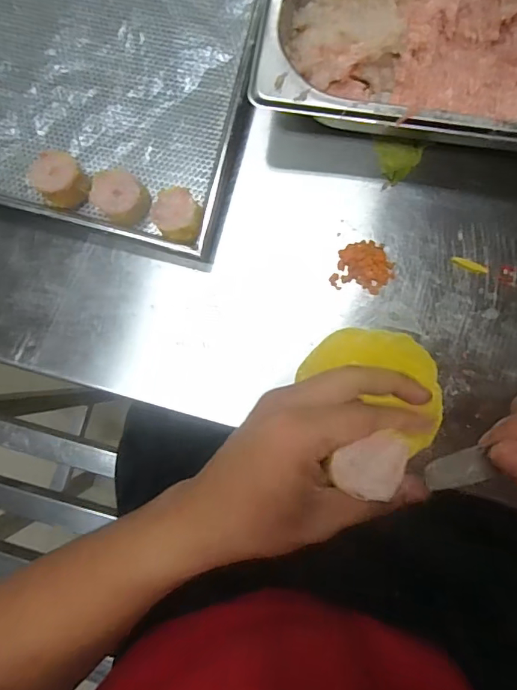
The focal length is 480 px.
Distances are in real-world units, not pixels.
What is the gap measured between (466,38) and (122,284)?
1.102 feet

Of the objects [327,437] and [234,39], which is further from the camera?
[234,39]

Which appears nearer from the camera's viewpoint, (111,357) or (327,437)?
(327,437)

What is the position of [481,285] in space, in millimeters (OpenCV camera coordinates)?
(177, -48, 375)

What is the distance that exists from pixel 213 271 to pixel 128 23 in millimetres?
233

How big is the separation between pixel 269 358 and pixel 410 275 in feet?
0.436

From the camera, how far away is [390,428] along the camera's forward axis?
25.4 centimetres

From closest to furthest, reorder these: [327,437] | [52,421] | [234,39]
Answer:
[327,437]
[234,39]
[52,421]

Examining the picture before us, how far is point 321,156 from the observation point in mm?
416

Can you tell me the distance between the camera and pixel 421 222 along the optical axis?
378 millimetres

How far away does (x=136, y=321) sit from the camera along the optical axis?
15.49 inches

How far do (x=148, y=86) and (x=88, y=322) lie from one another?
209 mm

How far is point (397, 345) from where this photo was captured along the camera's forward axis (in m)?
0.372

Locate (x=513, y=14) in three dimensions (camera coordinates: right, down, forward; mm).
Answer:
(178, -231, 313)

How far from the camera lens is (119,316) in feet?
1.293

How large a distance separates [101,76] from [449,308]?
355 millimetres

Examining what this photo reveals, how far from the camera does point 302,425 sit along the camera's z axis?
0.245 meters

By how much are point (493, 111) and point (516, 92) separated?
0.020 meters

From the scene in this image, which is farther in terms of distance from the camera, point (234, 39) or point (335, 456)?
point (234, 39)

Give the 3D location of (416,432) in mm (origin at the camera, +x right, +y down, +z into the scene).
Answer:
(85, 46, 260)

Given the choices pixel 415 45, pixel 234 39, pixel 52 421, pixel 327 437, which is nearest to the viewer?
pixel 327 437

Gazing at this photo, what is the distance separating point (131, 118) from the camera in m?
0.399

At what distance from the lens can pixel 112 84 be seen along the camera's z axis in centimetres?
40.1
